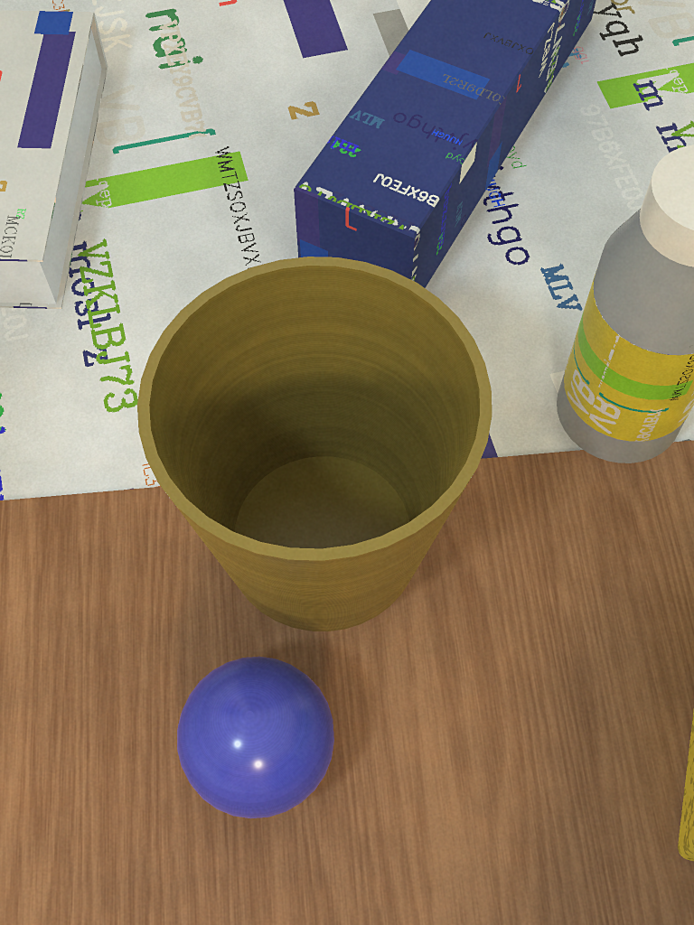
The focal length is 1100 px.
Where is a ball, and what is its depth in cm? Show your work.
Position in the image: (255, 737)
Endpoints: (255, 657), (255, 817)
Span in the image = 817 - 657 = 160 px
Physical span ≈ 4.1 cm
Distance = focal length · physical span / span in the image = 1100 · 4.1 / 160 = 28.2 cm
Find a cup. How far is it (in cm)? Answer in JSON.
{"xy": [315, 431], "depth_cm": 35.0}
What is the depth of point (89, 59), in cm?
43.1
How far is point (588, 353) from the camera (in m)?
0.330
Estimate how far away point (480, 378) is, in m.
0.277
